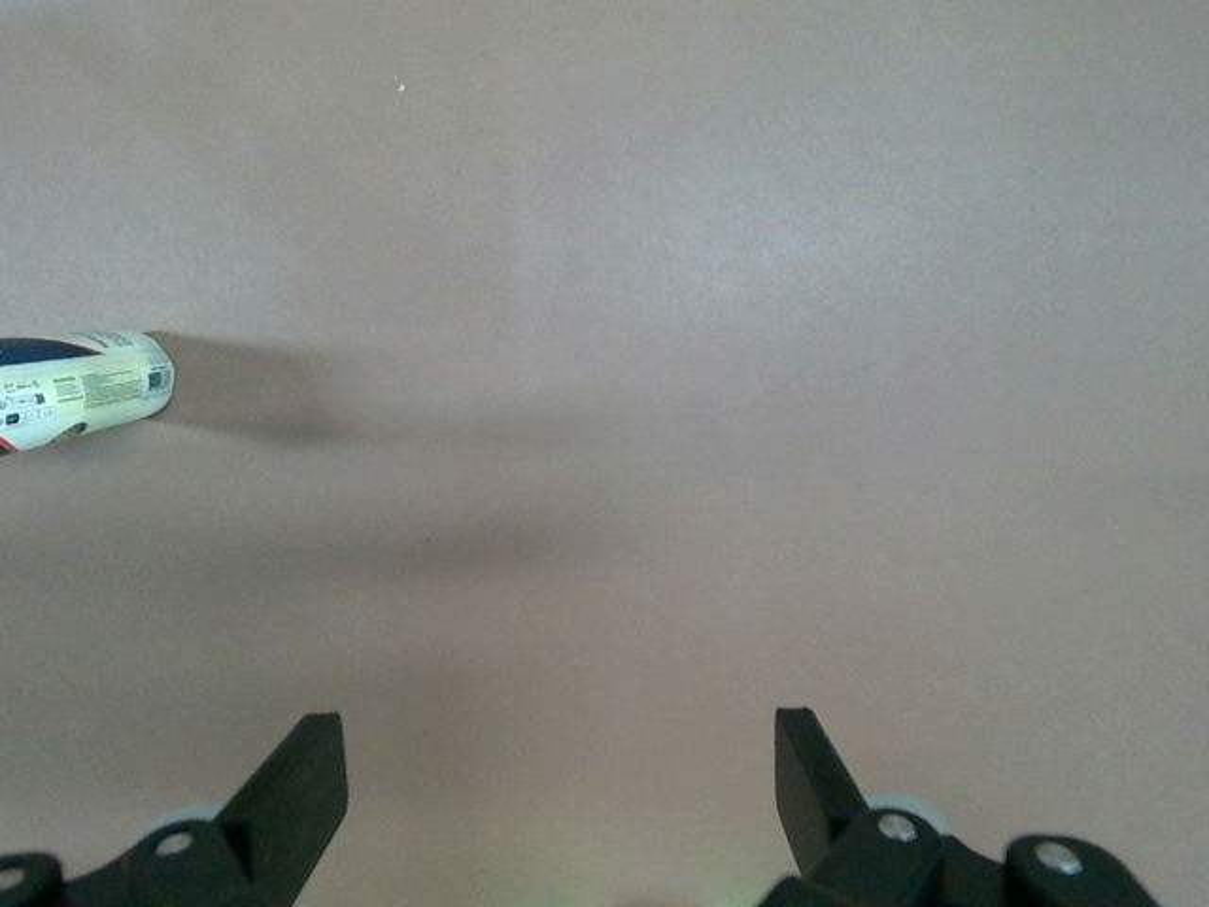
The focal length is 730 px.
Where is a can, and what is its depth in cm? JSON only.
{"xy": [68, 386], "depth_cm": 48.7}
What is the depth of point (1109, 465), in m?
0.61
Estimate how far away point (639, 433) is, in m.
0.61
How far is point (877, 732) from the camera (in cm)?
65.6
